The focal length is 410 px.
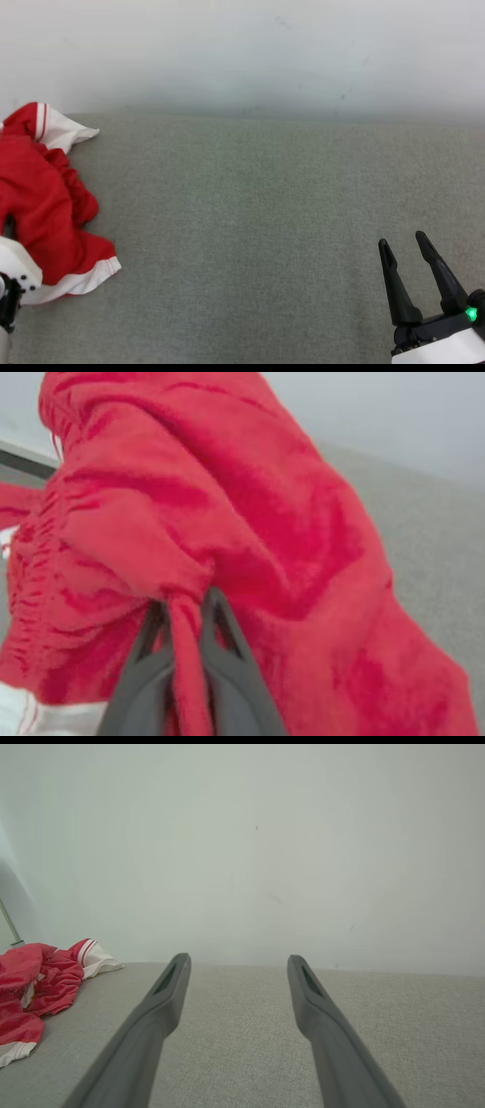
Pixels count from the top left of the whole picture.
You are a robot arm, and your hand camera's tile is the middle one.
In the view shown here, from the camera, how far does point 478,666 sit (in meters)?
0.22

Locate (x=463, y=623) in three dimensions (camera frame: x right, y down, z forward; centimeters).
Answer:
(11.6, 3.7, 23.7)

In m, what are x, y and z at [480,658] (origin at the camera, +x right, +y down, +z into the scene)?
(0.118, 0.052, 0.224)

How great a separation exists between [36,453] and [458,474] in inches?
25.90

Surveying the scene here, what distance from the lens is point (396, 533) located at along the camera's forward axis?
279mm

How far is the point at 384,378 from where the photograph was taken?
0.48 meters

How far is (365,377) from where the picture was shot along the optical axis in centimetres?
47.8

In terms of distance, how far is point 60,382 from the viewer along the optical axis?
14.3 centimetres

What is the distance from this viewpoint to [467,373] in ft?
1.49

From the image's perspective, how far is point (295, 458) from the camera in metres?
0.15

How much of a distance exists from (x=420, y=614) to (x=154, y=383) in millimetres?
182

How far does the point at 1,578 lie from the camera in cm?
21.5

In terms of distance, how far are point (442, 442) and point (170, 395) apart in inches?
18.39

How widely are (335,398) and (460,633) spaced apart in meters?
0.35

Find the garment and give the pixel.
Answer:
(246,523)
